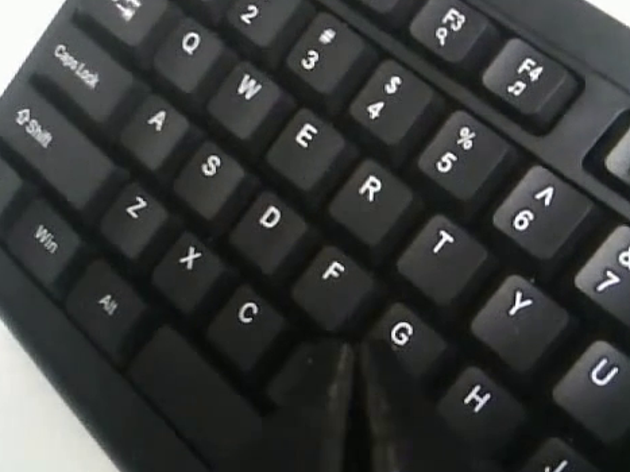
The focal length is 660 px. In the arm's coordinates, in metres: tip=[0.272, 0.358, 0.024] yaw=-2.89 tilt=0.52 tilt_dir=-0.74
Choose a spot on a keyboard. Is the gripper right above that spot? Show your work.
Keyboard: pixel (259, 147)
Going straight down, the gripper lands at: (377, 409)
Gap right in the picture: about -0.029 m
Gap up in the picture: about 0.057 m
Picture right, in the arm's axes = (cos(yaw), sin(yaw)) = (cos(-2.89), sin(-2.89)) = (-0.969, -0.249)
Picture up, in the arm's axes = (-sin(yaw), cos(yaw)) = (0.249, -0.969)
Move = gap right * picture right + gap up * picture up = -0.029 * (-0.969, -0.249) + 0.057 * (0.249, -0.969) = (0.042, -0.048) m
Target = tip + move = (0.272, 0.358) + (0.042, -0.048) = (0.314, 0.310) m
Length of the move = sqrt(0.042^2 + (-0.048)^2) = 0.064 m
Lined up (within 0.02 m)? 0.064 >= 0.02, so no
